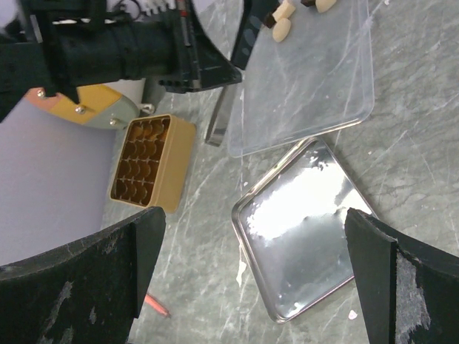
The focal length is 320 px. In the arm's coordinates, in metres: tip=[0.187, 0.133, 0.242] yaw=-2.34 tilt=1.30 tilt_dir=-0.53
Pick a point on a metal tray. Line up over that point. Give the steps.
Metal tray: pixel (289, 212)
Where the gripper would land: (421, 254)
Gap right in the image ≈ -0.157 m
Gap up in the image ≈ 0.066 m
Image right, in the arm's axes = (cos(yaw), sin(yaw)) = (cos(-2.34), sin(-2.34)) = (-0.696, -0.718)
Image up, in the arm's axes = (-sin(yaw), cos(yaw)) = (0.718, -0.696)
Move = gap right × image right + gap up × image up = -0.157 × (-0.696, -0.718) + 0.066 × (0.718, -0.696) = (0.157, 0.067) m
Goal = tip + move = (0.187, 0.133) + (0.157, 0.067) = (0.344, 0.200) m
Distance to move = √(0.157² + 0.067²) = 0.171 m
Lined up before moving (within 0.02 m)? 0.171 ≥ 0.02, so no
